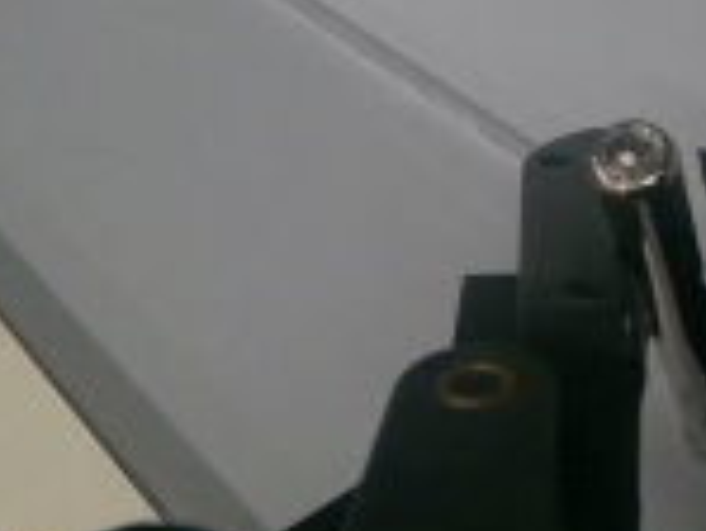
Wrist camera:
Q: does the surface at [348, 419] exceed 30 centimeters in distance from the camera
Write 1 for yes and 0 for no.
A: 0
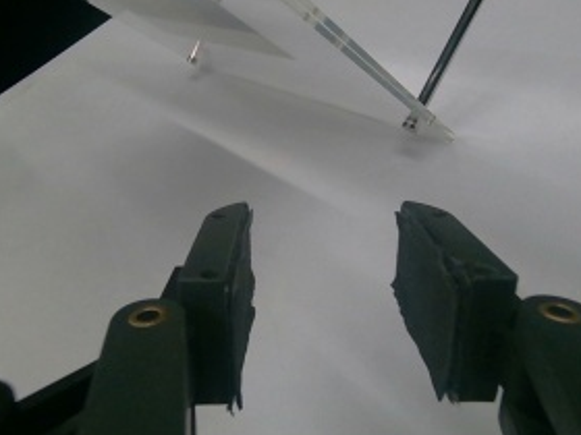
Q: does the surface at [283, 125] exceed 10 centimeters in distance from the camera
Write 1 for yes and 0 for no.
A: 1
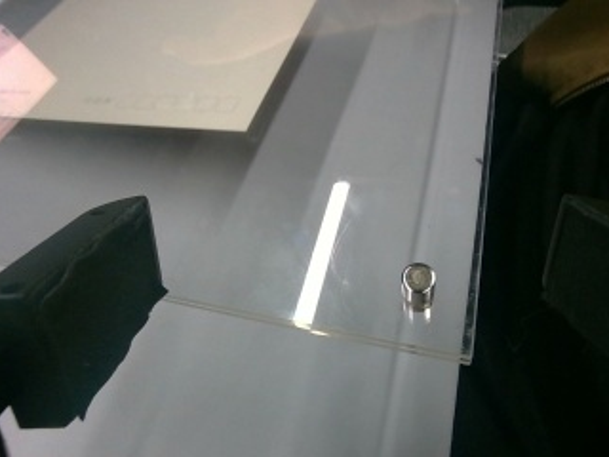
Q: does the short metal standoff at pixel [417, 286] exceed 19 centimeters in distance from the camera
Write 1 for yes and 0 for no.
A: 0
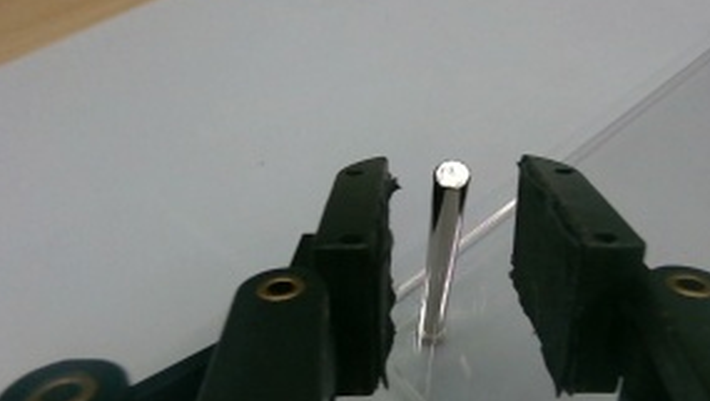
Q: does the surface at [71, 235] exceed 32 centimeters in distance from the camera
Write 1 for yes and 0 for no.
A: 0
